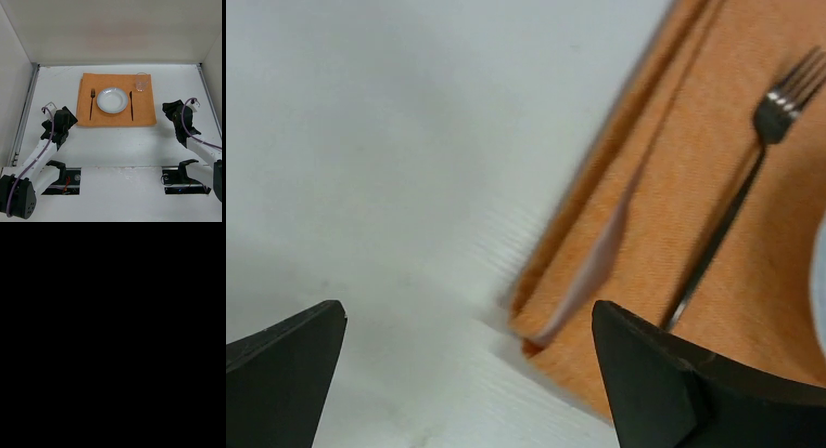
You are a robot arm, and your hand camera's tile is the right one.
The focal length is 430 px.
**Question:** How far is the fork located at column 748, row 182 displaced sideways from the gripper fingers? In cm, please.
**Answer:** Right: 16 cm

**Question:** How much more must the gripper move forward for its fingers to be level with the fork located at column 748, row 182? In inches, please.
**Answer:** 5 in

